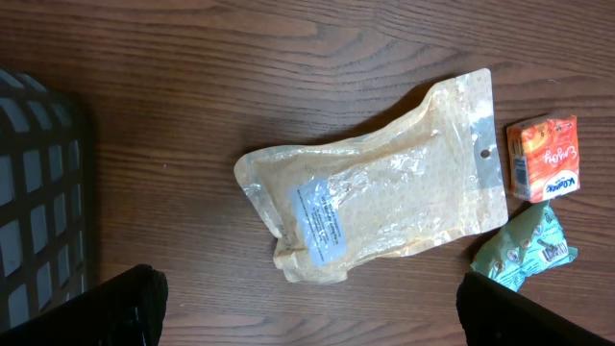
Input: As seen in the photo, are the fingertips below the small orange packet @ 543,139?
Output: Yes.
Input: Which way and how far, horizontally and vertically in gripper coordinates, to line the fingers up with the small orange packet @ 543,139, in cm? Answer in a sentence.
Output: It's 21.3 cm right and 2.4 cm down.
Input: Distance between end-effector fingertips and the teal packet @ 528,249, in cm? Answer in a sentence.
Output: It measures 29.7 cm.
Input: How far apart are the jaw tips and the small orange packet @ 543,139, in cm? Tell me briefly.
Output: 29.0 cm away.
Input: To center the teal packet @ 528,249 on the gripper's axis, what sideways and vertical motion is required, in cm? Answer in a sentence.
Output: The gripper should go 21.3 cm right and 12.4 cm down.
